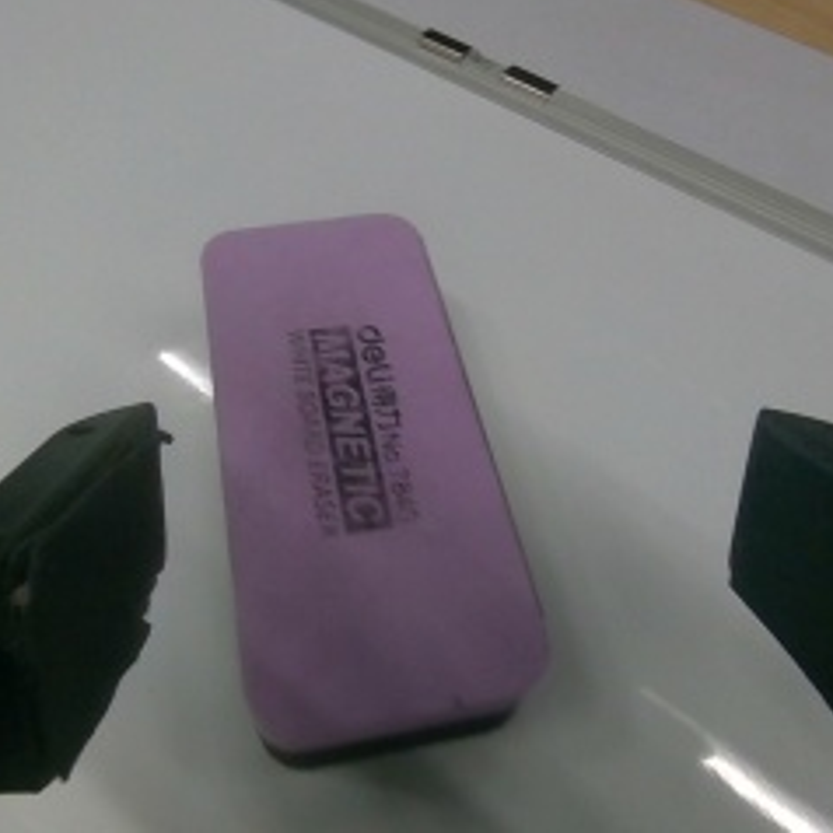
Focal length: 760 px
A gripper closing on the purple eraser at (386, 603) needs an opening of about 4.8cm.
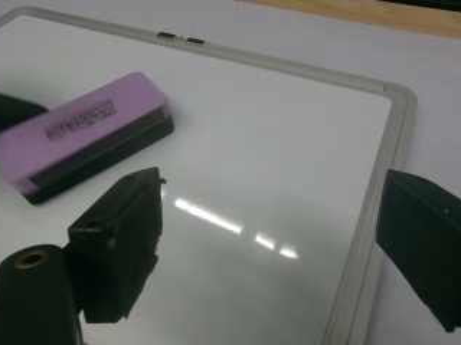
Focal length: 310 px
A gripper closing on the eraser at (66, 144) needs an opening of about 5.2cm.
